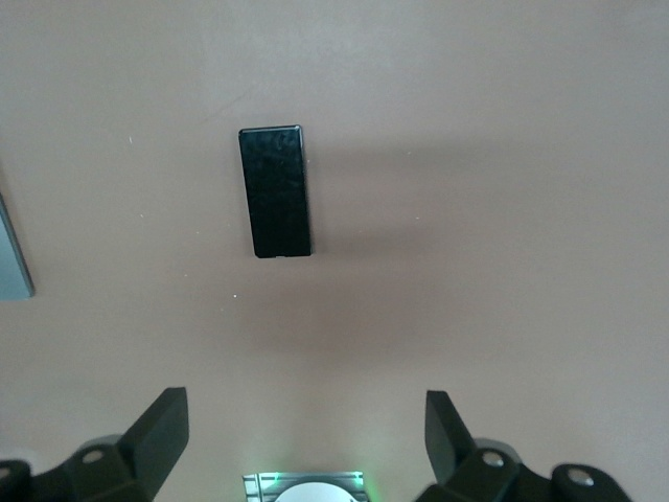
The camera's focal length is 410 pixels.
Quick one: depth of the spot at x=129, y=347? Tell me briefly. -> 569 mm or so.
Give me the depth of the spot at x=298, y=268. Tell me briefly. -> The camera is 524 mm from the spot at x=298, y=268.
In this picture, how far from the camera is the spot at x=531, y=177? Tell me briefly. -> Roughly 479 mm.
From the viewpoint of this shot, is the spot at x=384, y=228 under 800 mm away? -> Yep.
